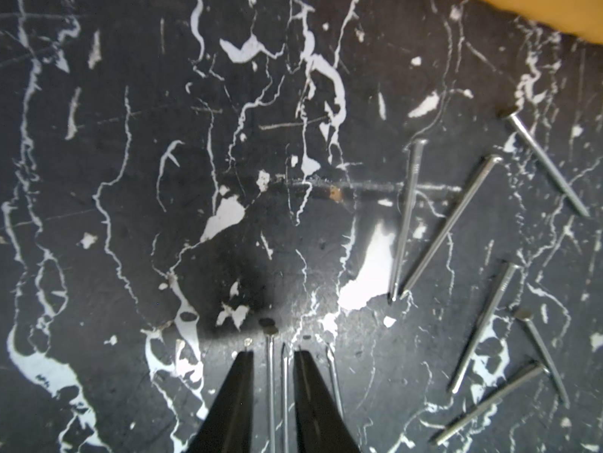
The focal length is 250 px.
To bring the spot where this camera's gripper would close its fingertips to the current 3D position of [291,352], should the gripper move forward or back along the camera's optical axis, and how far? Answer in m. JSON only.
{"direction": "forward", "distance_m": 0.027}

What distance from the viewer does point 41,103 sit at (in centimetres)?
8.2

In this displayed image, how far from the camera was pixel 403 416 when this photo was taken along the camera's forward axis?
0.474 ft

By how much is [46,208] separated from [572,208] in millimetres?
243

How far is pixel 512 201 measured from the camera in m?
0.14

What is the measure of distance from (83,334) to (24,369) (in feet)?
0.09

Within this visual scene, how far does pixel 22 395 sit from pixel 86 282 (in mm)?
56

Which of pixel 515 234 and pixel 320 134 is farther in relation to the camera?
pixel 515 234

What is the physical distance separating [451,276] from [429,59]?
0.10m

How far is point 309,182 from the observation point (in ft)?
0.36

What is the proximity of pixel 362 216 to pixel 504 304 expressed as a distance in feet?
0.30

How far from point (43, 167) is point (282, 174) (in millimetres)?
92

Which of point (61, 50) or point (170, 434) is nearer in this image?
point (61, 50)

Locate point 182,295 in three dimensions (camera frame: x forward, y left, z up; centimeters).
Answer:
(10.6, 5.3, -2.8)

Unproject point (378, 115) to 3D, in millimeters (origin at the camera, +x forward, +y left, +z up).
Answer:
(112, -33, 45)

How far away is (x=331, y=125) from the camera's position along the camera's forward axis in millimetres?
108

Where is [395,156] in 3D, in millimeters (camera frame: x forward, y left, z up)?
(117, -41, 29)

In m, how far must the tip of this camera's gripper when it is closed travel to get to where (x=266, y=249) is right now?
0.04

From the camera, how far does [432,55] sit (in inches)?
4.43

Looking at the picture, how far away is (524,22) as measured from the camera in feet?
0.39

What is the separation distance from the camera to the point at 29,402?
99 mm

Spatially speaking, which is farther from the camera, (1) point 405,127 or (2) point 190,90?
(1) point 405,127

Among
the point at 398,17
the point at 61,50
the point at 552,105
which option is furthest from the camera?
the point at 552,105

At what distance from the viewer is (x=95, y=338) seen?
0.10m

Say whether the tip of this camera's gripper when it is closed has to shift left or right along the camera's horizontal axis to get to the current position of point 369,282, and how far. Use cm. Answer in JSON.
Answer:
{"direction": "right", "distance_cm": 4.2}

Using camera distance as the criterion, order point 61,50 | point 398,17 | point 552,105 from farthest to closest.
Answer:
point 552,105, point 398,17, point 61,50

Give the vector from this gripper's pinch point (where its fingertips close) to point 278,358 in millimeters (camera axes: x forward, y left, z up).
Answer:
(26, 2, -10)
